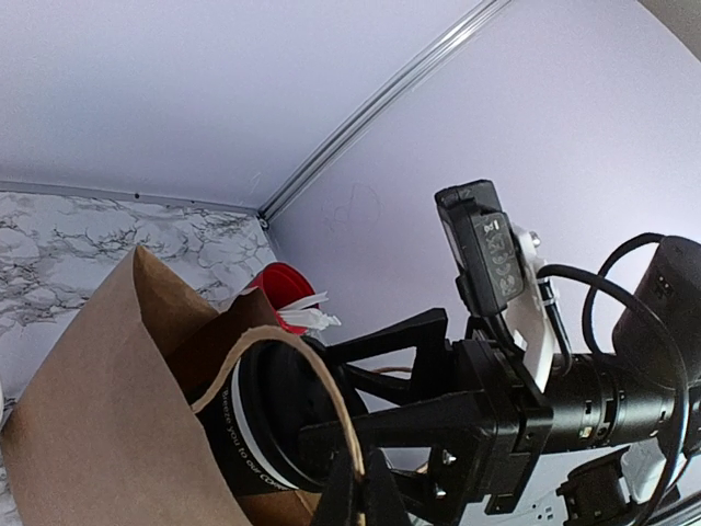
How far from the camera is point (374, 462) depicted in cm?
8.1

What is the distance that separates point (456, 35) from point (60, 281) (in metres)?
0.821

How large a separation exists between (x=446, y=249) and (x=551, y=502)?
467 millimetres

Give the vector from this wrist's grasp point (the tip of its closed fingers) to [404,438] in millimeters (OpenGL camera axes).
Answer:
(17, -10, -35)

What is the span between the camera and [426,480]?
13.7 cm

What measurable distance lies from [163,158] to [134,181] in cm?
7.2

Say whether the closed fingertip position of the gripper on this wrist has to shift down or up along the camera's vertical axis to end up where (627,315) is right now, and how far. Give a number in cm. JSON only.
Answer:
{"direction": "up", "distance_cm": 3.1}

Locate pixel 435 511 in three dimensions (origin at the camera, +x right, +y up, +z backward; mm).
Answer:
(32, -100, -129)

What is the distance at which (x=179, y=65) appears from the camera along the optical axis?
0.441m

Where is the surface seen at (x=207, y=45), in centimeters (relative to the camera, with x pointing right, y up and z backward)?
(-21.7, 32.6, -43.9)

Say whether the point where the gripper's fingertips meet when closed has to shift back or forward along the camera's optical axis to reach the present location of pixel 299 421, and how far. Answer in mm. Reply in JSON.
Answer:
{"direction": "forward", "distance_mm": 64}

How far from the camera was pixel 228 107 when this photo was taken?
0.566 m

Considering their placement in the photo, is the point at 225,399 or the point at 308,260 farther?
the point at 308,260

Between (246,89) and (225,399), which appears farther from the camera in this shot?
(246,89)

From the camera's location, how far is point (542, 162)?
0.583 meters

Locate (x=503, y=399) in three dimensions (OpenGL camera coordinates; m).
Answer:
(0.057, -0.050, -0.131)

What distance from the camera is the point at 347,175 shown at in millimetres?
790

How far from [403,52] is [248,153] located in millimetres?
374

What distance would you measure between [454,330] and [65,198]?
0.719 m

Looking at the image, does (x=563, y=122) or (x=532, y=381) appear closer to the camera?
(x=532, y=381)

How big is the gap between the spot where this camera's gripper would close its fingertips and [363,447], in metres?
0.041

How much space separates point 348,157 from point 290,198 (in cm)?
17.6

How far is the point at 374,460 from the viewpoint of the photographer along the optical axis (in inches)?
3.26

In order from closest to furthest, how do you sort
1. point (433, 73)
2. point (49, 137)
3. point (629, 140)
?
point (49, 137) → point (629, 140) → point (433, 73)

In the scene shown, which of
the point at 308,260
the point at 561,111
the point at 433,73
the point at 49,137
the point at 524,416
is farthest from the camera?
the point at 308,260

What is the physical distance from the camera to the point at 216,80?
50.3 cm

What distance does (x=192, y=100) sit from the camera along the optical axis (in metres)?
0.510
